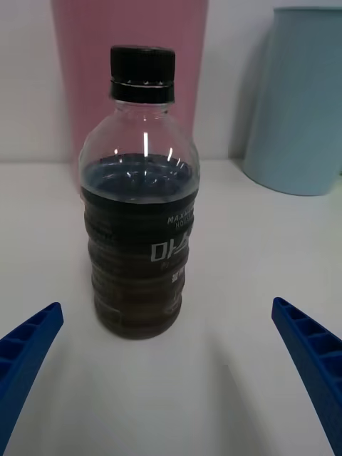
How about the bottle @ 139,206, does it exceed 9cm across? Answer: No.
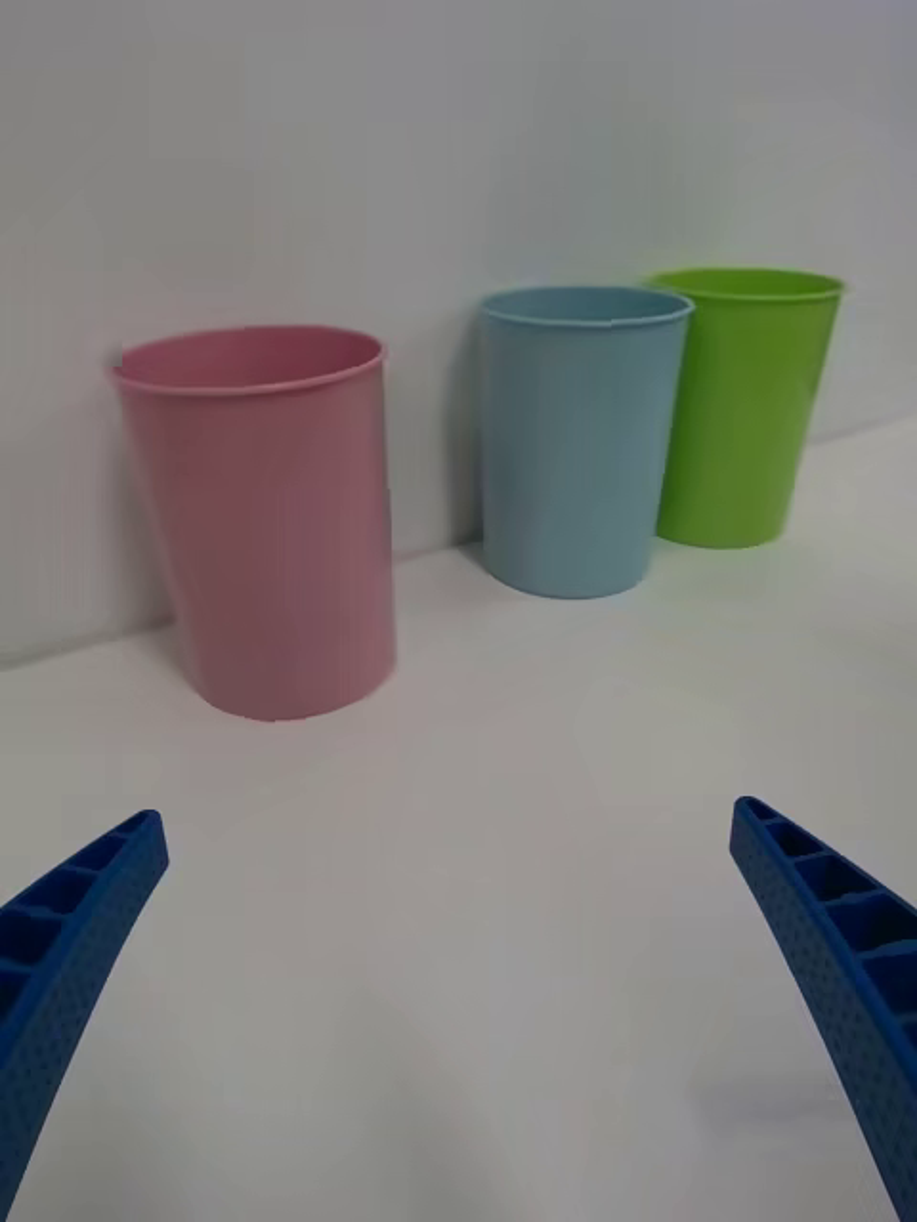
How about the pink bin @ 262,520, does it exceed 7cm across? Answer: Yes.
